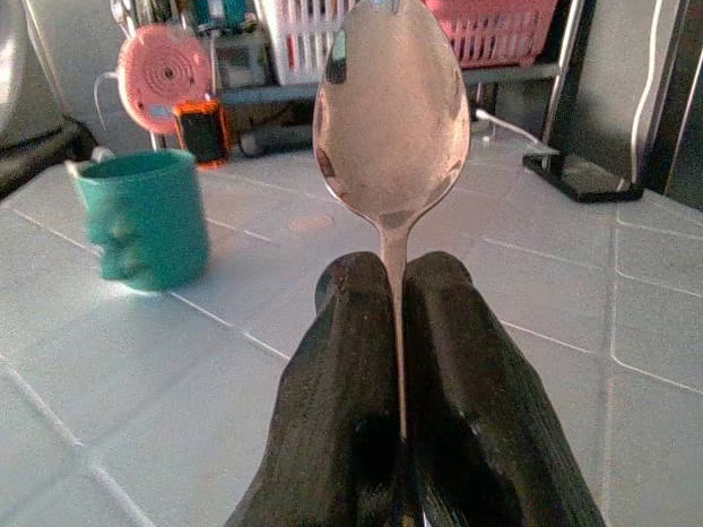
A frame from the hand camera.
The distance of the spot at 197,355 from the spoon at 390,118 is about 19.5 cm.
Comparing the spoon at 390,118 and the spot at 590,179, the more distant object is the spot at 590,179.
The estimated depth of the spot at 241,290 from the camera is 32.1 cm.
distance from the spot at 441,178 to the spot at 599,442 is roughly 15.2 cm
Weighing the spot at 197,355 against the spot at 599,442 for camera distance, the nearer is the spot at 599,442.
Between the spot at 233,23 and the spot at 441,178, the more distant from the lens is the spot at 233,23.
